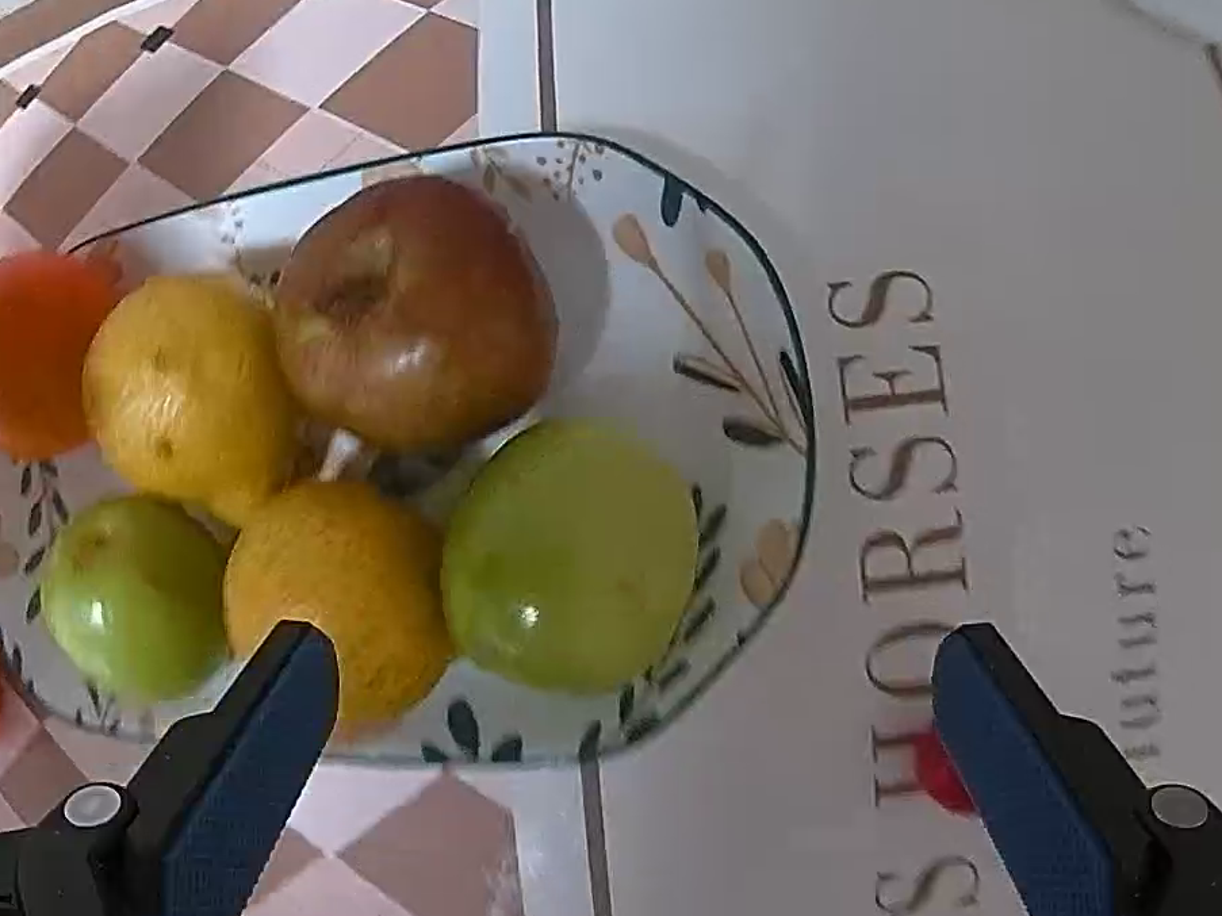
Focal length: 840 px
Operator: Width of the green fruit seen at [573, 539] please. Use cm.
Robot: approximately 5.1 centimeters
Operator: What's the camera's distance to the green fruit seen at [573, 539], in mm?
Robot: approximately 159 millimeters
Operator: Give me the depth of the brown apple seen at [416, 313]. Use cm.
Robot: approximately 16.7 centimeters
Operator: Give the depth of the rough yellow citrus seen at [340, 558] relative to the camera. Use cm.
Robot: approximately 16.5 centimeters
